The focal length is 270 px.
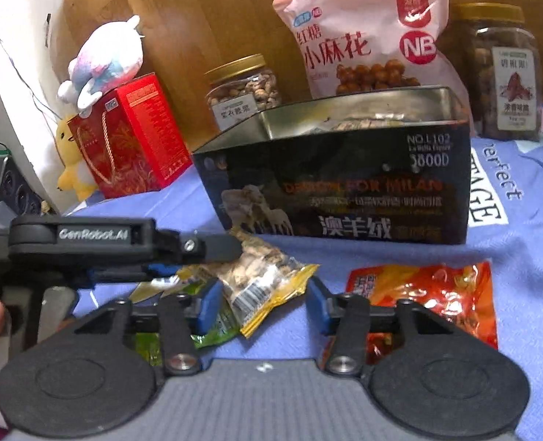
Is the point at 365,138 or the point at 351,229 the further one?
the point at 351,229

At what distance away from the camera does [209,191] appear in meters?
0.23

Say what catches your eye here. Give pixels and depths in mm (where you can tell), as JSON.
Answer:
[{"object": "pink snack bag", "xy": [361, 39], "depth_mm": 250}, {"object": "green packet", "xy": [215, 331]}, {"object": "red gift box", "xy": [131, 138], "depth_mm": 394}, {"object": "gold-lidded nut jar", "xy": [242, 85], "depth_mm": 329}, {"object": "darker jar", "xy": [504, 72]}, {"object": "dark open tin box", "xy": [343, 189], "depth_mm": 163}]

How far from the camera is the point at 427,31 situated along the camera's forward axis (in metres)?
0.21

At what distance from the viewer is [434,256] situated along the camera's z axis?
0.14m

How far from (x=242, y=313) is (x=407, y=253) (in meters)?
0.10

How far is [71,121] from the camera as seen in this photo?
0.42 m

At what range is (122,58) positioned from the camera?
1.131ft

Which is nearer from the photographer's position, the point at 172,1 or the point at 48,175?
the point at 172,1

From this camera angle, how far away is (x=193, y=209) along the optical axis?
0.32 metres

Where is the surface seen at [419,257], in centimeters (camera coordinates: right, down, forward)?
(8.8, 2.2, 14.5)

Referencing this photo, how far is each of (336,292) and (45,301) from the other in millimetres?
173

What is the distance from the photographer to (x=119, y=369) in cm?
4.9

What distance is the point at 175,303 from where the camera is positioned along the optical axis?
89 mm

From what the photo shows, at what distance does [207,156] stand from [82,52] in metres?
0.38

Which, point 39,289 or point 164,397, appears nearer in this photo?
point 164,397

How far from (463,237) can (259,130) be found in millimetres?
229

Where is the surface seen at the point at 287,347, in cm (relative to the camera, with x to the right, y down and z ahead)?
(0.9, 7.0, 13.9)
